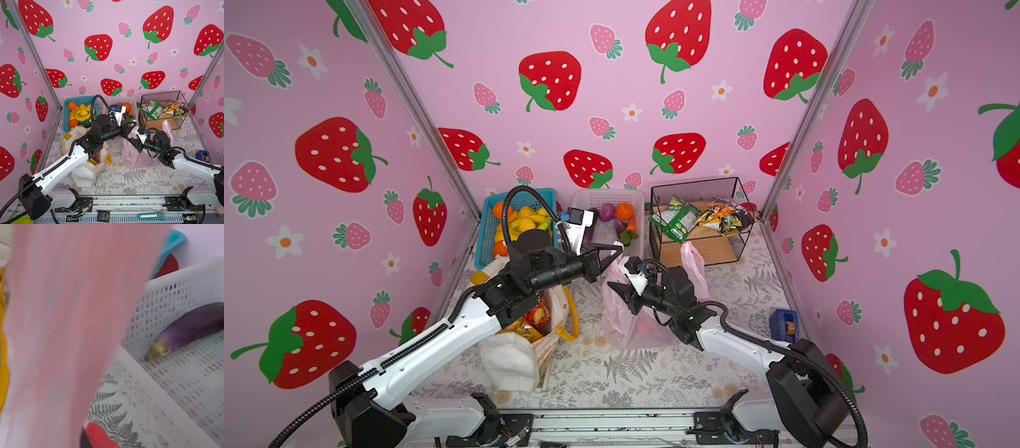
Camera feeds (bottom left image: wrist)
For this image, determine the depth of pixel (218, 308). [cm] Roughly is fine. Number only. 49
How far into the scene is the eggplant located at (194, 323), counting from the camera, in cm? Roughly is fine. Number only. 47
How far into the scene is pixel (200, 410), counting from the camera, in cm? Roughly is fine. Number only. 39
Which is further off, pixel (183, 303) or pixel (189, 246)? pixel (189, 246)
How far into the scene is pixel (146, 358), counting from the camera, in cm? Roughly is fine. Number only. 43
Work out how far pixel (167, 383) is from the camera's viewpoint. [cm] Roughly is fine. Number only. 41
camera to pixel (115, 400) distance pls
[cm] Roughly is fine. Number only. 38
